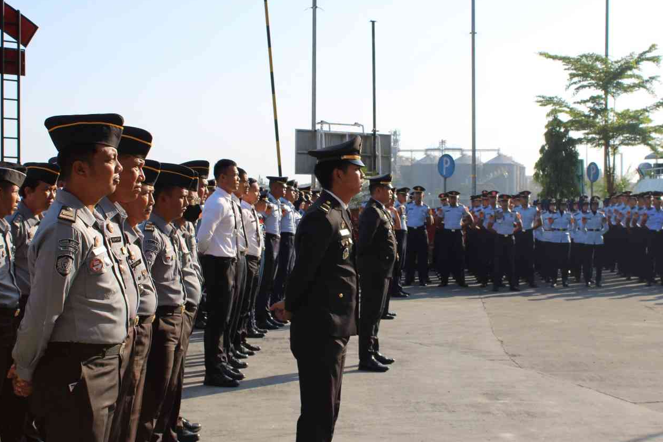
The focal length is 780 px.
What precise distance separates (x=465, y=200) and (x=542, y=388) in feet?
149

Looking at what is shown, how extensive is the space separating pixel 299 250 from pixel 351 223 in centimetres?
49

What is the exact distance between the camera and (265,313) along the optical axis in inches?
447

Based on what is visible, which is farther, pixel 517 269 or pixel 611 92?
pixel 611 92

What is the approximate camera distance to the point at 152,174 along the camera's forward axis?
15.5ft

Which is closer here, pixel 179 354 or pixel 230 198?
pixel 179 354

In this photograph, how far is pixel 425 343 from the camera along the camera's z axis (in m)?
9.84

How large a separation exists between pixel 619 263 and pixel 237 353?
1425 centimetres

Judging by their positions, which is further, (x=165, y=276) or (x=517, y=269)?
(x=517, y=269)

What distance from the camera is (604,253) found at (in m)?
20.8

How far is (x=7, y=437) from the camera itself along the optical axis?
5023mm

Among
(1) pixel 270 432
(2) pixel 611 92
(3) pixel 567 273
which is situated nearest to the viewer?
(1) pixel 270 432

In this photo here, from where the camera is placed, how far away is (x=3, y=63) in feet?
36.2

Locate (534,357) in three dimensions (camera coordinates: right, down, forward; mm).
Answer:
(2288, 1534, 8814)

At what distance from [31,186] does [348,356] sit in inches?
184

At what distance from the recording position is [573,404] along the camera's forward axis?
6.66 metres

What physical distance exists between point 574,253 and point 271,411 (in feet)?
43.9

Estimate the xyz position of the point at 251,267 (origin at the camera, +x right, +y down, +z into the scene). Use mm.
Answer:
(-878, 505, 8563)

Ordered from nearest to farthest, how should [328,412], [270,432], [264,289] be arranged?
[328,412] < [270,432] < [264,289]

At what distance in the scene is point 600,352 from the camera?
9109 millimetres

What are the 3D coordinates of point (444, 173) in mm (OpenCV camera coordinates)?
(2879, -1198, 19752)

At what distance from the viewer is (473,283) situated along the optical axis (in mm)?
18469

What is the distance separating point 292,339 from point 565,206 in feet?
49.3
